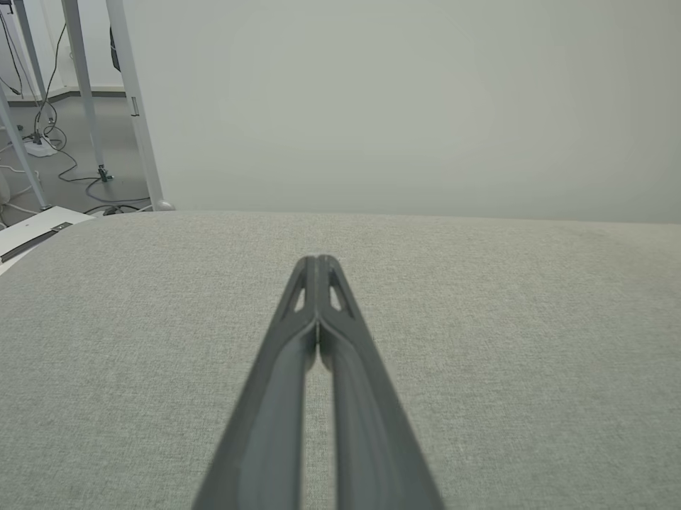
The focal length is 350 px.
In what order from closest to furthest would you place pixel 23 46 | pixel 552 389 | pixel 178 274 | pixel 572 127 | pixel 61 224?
pixel 552 389
pixel 178 274
pixel 572 127
pixel 61 224
pixel 23 46

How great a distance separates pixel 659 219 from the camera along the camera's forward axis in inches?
27.06

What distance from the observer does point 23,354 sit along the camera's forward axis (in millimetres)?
228

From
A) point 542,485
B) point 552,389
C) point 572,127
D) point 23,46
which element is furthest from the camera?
point 23,46

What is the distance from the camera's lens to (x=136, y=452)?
0.610 feet

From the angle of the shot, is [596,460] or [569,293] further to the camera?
[569,293]

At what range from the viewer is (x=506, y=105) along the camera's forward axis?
1.855 feet

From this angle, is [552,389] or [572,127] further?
[572,127]

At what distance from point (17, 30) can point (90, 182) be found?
4.233 feet

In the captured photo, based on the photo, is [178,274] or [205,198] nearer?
[178,274]

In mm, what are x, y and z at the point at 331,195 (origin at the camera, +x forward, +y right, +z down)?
(652, -17, -113)

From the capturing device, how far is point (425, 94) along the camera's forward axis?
0.55 meters

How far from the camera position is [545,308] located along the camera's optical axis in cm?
31.4

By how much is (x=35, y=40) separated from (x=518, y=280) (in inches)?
110.65

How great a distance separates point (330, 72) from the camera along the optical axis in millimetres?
532

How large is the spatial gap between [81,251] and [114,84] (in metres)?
2.51

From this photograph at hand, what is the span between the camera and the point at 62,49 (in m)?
1.99

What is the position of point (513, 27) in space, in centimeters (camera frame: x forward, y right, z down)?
(50.3, 25.0, -32.8)

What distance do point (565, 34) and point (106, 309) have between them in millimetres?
679

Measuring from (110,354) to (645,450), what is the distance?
0.35 meters

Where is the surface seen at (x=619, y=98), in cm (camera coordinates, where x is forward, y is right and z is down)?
(56.0, 43.7, -24.6)

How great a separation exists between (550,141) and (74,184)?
144.6 centimetres

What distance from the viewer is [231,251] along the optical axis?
346 millimetres
